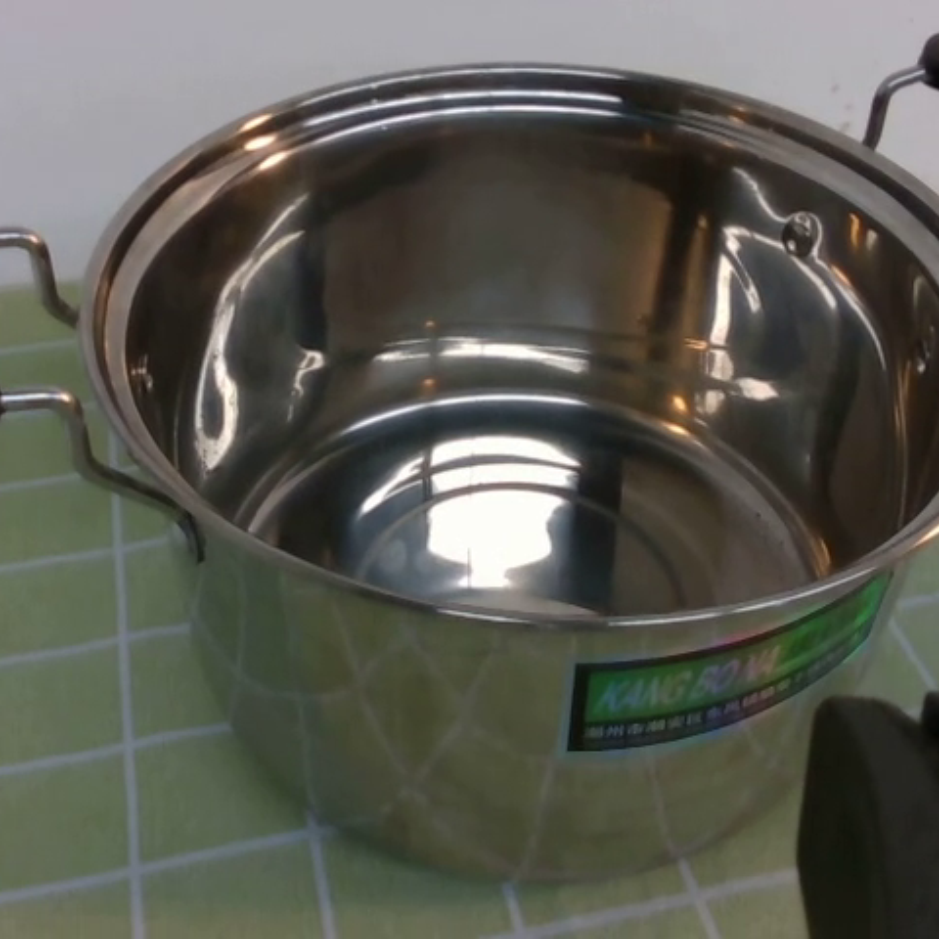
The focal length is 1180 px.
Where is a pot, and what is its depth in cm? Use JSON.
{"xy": [558, 400], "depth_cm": 44.7}
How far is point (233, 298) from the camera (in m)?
0.371
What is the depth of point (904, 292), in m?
0.337
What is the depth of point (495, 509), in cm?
42.8
